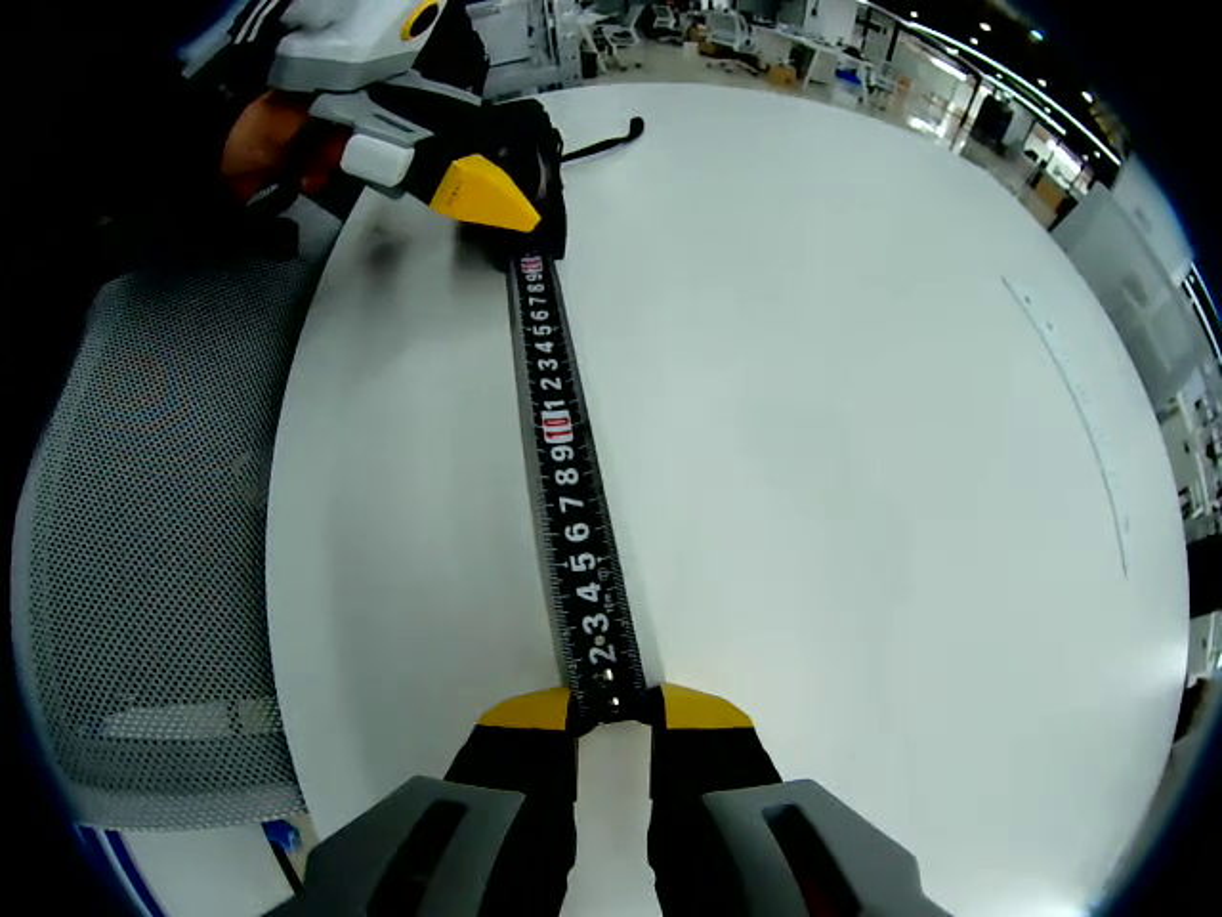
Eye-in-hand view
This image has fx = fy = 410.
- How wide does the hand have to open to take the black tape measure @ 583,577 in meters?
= 0.021
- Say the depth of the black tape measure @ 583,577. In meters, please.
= 0.118
